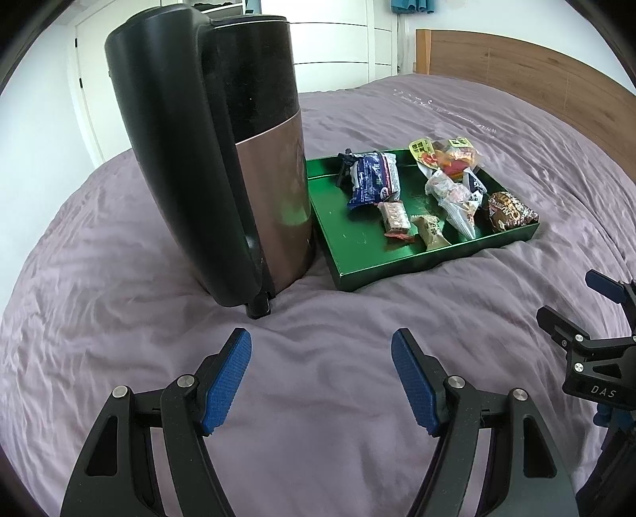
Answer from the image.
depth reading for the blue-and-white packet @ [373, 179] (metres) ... 0.283
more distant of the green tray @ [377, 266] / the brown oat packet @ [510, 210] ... brown oat packet
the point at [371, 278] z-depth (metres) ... 0.208
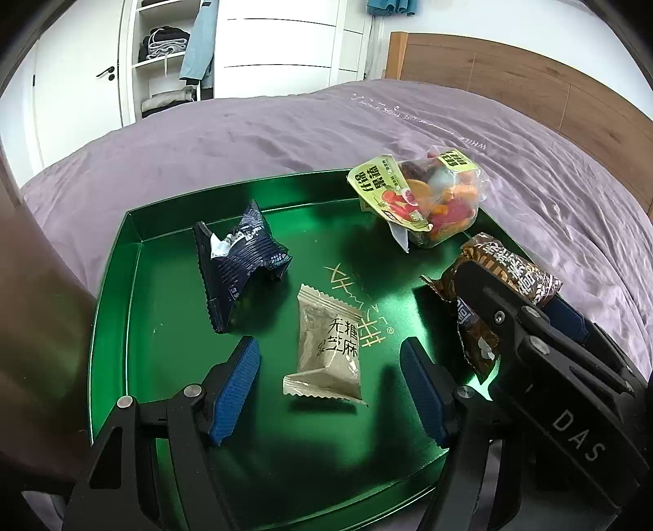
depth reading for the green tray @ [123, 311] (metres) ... 0.121
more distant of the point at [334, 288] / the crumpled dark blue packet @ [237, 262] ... point at [334, 288]
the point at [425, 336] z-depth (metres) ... 0.141
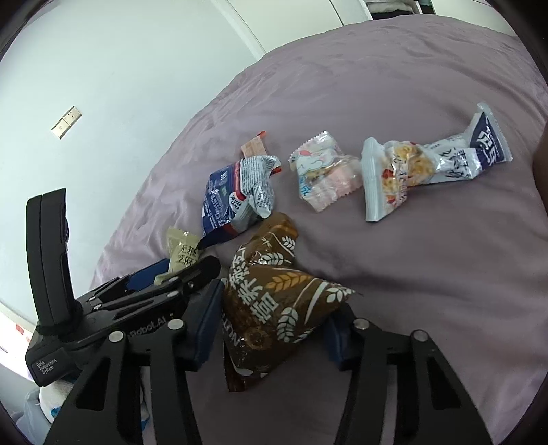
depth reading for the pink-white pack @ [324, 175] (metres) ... 0.135
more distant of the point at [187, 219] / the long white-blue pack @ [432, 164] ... point at [187, 219]
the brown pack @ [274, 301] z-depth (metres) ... 0.084
